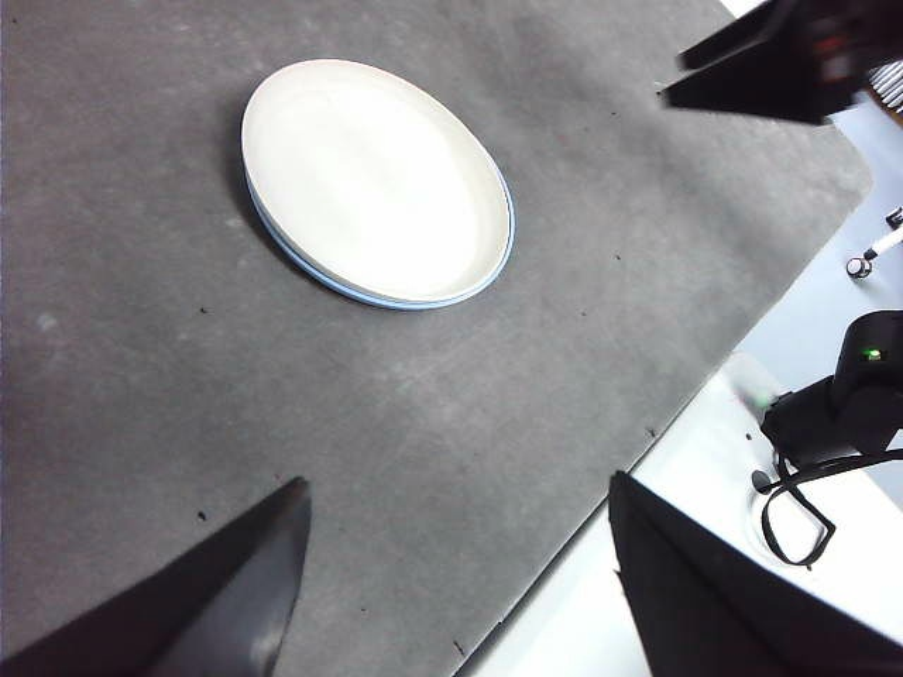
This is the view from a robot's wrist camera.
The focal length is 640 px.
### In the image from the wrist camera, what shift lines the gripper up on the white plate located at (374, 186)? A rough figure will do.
7 cm left, 1 cm up

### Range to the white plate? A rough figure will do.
Around 48 cm

